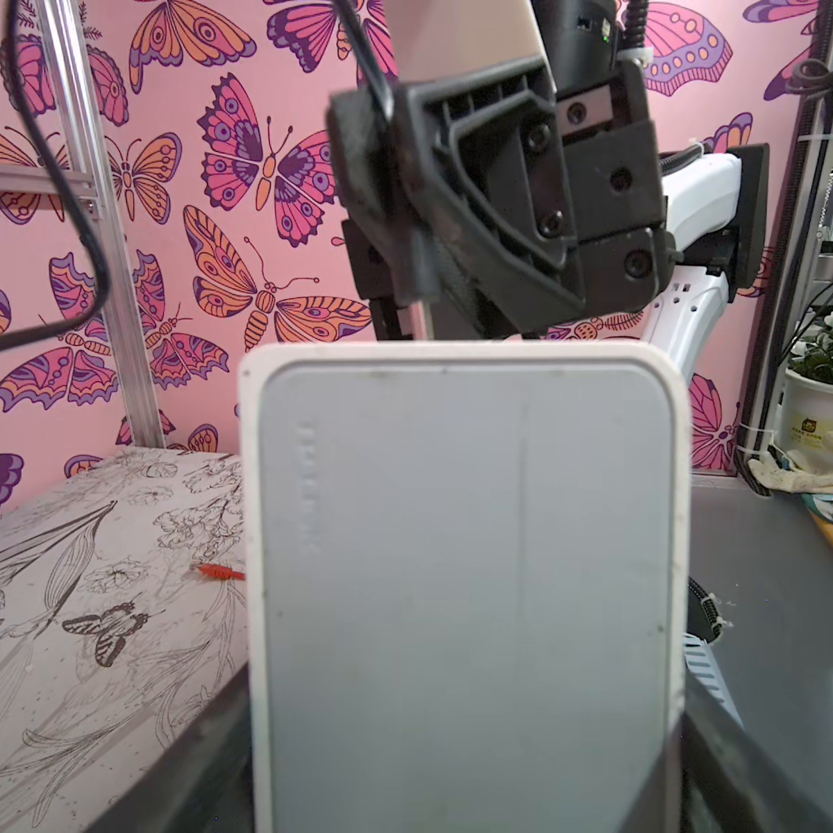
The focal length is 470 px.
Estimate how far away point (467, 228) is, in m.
0.088
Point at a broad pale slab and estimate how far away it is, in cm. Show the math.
Position in the image: (467, 577)
Endpoints: (248, 586), (686, 586)
Span in the image = 686 − 248 = 438 px
Physical span ≈ 7.2 cm
Distance from the camera = focal length × physical span / span in the image = 470 × 7.2 / 438 = 7.7 cm
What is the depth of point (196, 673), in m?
0.405
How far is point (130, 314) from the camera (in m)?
0.790
